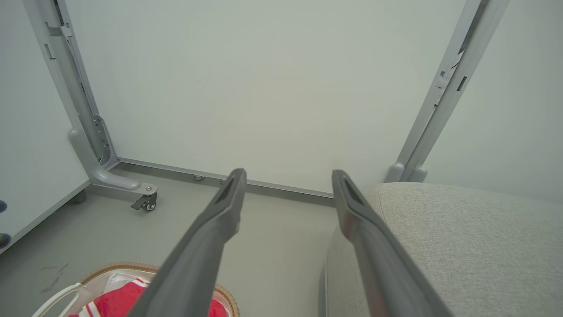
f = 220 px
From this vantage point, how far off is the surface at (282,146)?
66.3 cm
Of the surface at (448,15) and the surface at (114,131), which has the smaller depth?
the surface at (448,15)
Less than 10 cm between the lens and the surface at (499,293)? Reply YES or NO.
NO
